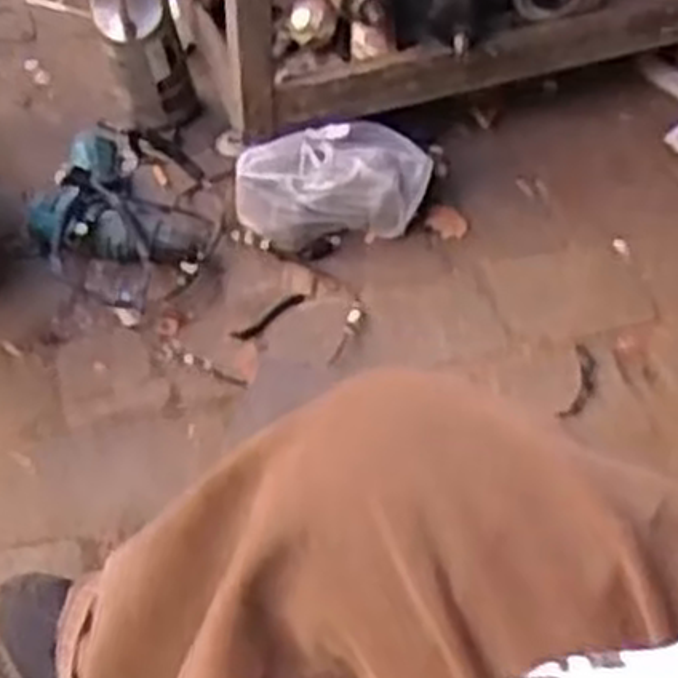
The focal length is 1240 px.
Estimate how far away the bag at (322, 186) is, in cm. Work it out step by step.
Opposite edges: (234, 198), (433, 173)
True size ≈ 20.1 cm
Apparent size = √((433 − 234)² + (198 − 173)²) = 201 px
Distance from the camera = focal length × true size / apparent size = 1240 × 20.1 / 201 = 124.0 cm
